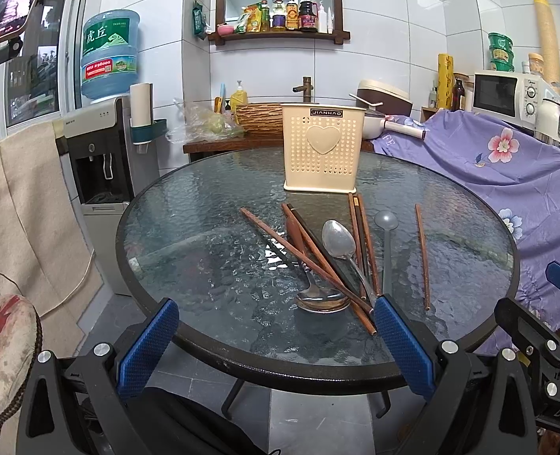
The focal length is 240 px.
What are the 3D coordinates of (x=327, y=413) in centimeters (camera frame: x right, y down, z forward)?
(16.6, 63.3, 63.7)

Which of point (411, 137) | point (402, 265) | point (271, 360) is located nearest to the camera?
point (271, 360)

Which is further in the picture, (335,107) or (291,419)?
(291,419)

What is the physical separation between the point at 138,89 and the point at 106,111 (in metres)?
0.143

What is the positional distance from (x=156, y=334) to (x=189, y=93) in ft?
3.691

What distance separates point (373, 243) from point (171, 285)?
0.240 meters

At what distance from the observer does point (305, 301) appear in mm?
188

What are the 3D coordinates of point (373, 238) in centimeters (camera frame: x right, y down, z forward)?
(12.1, 1.5, 29.9)

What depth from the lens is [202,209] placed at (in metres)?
0.376

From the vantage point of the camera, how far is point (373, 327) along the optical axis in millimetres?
178

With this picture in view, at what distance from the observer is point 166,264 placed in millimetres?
257

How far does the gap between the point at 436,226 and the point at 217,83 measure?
4.365 ft

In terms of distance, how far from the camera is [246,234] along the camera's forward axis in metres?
0.312

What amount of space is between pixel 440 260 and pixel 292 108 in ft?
1.032

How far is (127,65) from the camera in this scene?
2.137ft

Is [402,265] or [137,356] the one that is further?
[402,265]

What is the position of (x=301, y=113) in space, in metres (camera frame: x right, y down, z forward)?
(0.036, -0.185, 0.363)

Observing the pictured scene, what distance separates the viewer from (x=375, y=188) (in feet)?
1.498

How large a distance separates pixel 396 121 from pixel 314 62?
58.7cm

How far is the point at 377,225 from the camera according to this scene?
328mm

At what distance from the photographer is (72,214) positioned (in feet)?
2.535

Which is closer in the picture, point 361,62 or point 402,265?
point 402,265

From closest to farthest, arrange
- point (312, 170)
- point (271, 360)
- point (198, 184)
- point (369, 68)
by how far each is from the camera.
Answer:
point (271, 360) → point (312, 170) → point (198, 184) → point (369, 68)
